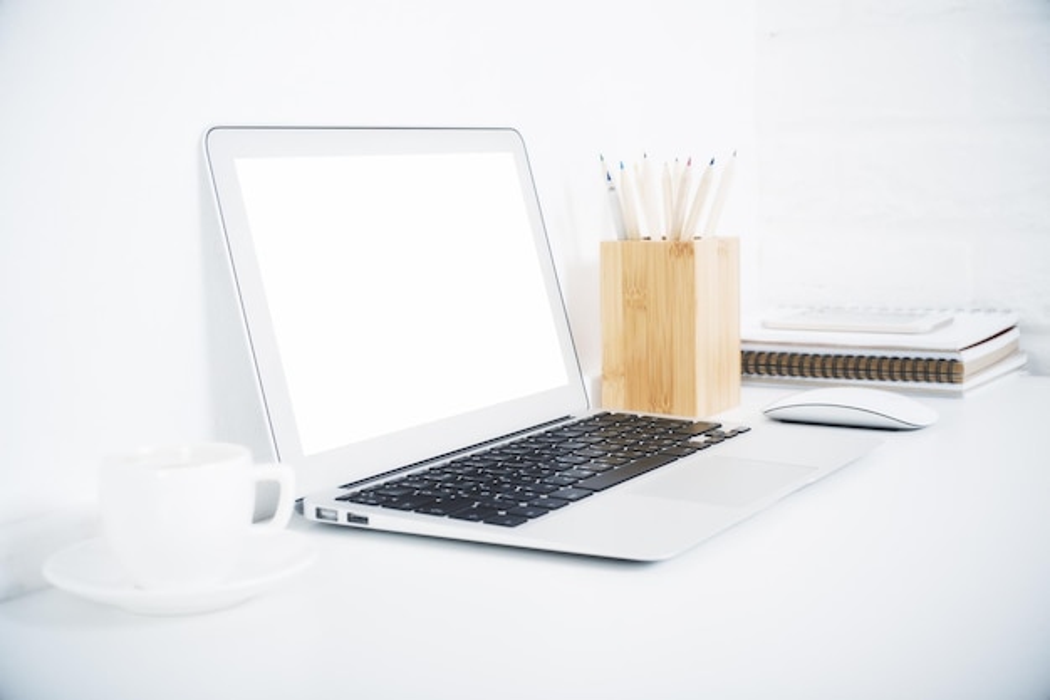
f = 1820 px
**teleop here, will the white coffee cup near 187,512 fit between the pads at 7 cm open?**
No.

**Before I go further, how long is the white computer mouse near 852,408, in cm?**
Approximately 10.8 cm.

**What's nearer the camera in this picture, the white coffee cup near 187,512 or the laptop keyboard near 545,467?**
The white coffee cup.

**how long is the laptop near 457,358
Answer in cm.**
Approximately 35.7 cm.

**Depth check: which is nearer the camera, the white computer mouse near 852,408 or the white saucer near 121,593?**
The white saucer.

